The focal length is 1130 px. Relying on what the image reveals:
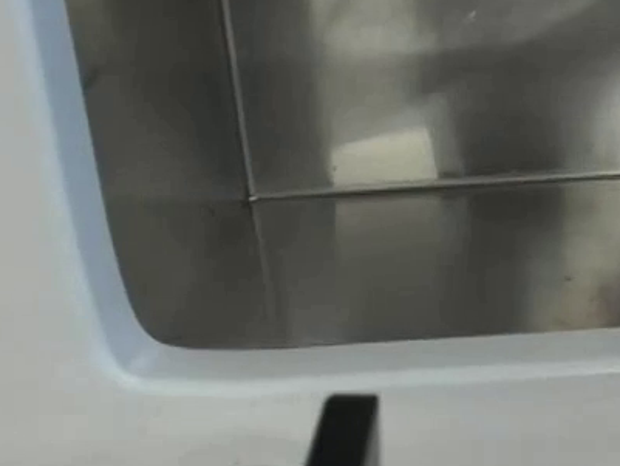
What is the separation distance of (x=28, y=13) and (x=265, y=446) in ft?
0.338

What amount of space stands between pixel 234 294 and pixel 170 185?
52 millimetres

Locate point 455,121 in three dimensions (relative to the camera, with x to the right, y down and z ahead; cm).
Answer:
(5.2, -4.0, 40.3)

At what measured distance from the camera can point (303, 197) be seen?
0.418 metres

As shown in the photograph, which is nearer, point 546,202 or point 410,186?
point 546,202

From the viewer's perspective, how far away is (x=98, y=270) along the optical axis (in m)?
0.256

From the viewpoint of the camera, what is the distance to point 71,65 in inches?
9.82

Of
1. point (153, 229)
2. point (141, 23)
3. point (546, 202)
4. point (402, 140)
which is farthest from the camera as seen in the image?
point (402, 140)

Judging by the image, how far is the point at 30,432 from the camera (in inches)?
10.40

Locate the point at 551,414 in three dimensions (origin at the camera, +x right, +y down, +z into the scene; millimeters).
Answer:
(53, 40, 243)

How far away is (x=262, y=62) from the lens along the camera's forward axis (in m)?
0.407

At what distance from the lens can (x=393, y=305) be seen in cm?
30.6

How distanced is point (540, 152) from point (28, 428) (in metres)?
0.213

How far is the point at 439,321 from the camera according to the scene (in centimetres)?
29.2

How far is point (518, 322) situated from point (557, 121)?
136 millimetres

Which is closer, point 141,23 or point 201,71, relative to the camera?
point 141,23

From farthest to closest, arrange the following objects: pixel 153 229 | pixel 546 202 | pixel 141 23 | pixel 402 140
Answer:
pixel 402 140 → pixel 546 202 → pixel 141 23 → pixel 153 229

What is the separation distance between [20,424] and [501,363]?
10.9cm

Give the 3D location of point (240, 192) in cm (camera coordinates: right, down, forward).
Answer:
(-2.4, -1.4, 41.7)

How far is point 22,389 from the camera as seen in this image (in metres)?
0.261

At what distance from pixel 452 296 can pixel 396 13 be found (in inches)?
5.01

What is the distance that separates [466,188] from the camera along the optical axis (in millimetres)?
409
